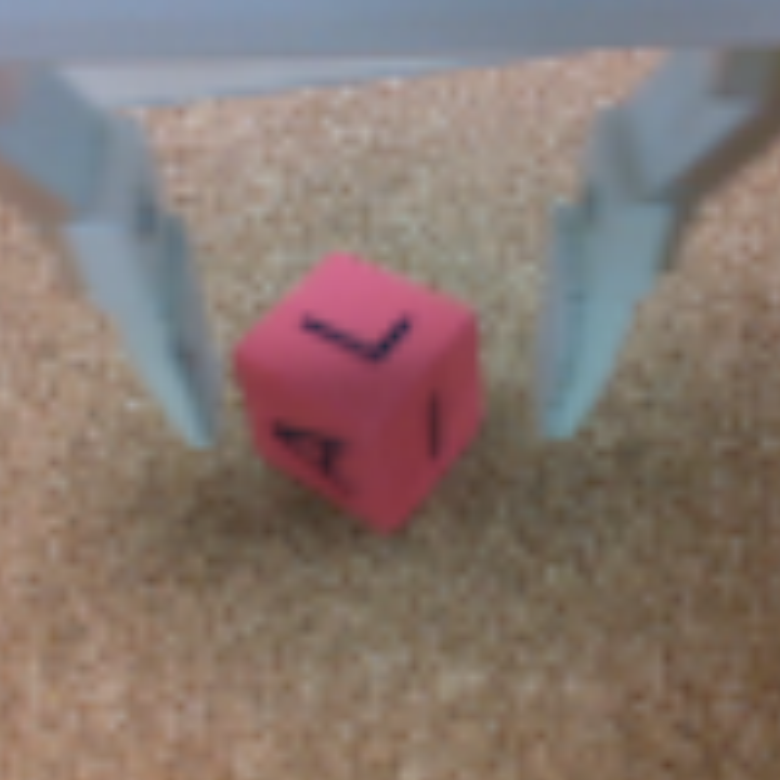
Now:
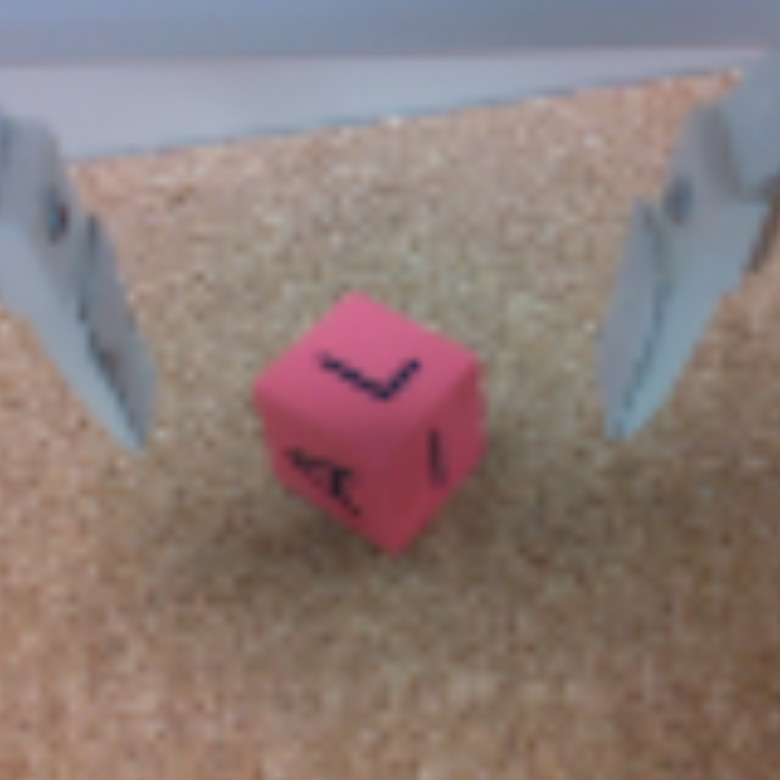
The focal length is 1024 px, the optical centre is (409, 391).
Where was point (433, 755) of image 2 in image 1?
[418, 754]
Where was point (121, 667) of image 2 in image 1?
[84, 654]
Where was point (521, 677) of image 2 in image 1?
[515, 671]
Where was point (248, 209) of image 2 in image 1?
[237, 170]
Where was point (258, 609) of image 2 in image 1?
[233, 593]
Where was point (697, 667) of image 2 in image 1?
[706, 664]
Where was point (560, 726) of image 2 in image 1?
[556, 725]
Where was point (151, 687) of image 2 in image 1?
[114, 675]
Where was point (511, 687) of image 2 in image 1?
[504, 681]
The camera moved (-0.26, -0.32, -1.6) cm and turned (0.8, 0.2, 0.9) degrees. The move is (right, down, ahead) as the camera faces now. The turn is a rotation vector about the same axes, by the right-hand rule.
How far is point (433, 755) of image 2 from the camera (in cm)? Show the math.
In image 1: (418, 754)
Lens distortion: small
With the camera's turn undone = (418, 754) rotated by (-0.8, -0.2, -0.9) degrees = (420, 770)
Disparity in y = 770 - 755 = 15 px
Pixels from centre = 770 - 391 = 379 px
Depth = (focal length × move down - pixels from centre × move ahead) / disparity = (1024 × (-0.32) - 379 × (-1.6)) / 15 = (-327.68 - (-606.4)) / 15 = 278.72 / 15 = 18.6 cm
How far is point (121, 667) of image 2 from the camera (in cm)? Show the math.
In image 1: (84, 654)
Lens distortion: small
With the camera's turn undone = (84, 654) rotated by (-0.8, -0.2, -0.9) degrees = (83, 675)
Disparity in x = 83 - 121 = -38 px
Pixels from centre = 83 - 409 = -326 px
Depth = (focal length × move right - pixels from centre × move ahead) / disparity = (1024 × (-0.26) - (-326) × (-1.6)) / (-38) = (-266.24 - 521.6) / (-38) = -787.84 / (-38) = 20.7 cm
